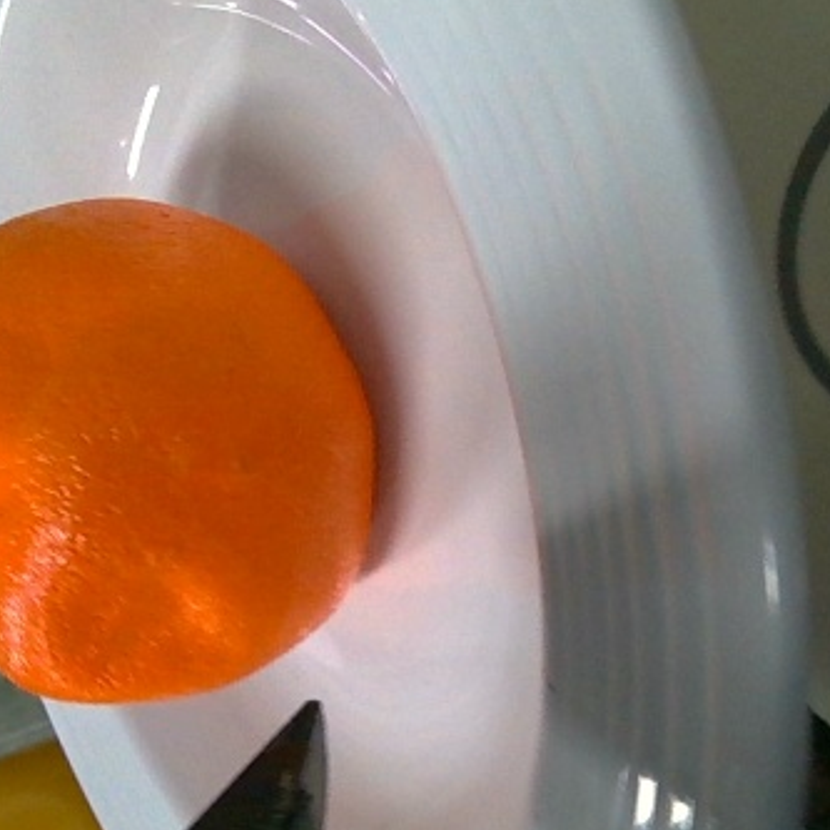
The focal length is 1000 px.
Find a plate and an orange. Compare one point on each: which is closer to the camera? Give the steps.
Plate: at (439, 95), depth ≈ 8.6 cm
Orange: at (140, 442), depth ≈ 12.1 cm
Comparison: 8.6 < 12.1
Answer: plate
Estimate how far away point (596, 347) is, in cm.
8.1
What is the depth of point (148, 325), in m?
0.124
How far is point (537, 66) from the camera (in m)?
0.077
